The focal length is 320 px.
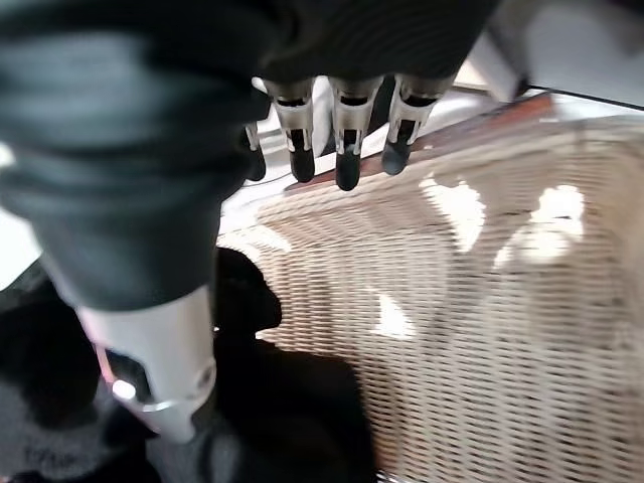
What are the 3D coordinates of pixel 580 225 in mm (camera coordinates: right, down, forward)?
(196, -22, 228)

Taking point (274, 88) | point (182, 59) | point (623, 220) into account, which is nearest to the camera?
point (182, 59)

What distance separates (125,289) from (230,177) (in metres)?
0.03

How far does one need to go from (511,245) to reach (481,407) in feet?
0.43

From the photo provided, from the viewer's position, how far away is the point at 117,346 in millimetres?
77

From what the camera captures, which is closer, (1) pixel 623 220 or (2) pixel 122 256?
(2) pixel 122 256

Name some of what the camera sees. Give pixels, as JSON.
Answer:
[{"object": "black garment", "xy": [292, 423]}, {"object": "woven basket floor", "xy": [484, 302]}]

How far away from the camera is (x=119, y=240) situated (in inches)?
2.43

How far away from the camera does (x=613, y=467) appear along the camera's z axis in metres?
0.21

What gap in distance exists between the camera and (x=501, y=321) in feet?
0.83

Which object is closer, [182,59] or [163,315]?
[182,59]

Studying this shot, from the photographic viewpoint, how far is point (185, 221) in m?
0.07

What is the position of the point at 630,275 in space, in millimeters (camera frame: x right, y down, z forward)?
(218, 13, 213)

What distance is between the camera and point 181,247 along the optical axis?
0.07 meters

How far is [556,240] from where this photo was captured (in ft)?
0.77

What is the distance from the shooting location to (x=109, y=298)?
0.07 metres

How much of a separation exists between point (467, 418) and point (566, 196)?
0.602 ft

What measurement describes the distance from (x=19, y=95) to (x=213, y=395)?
0.296ft
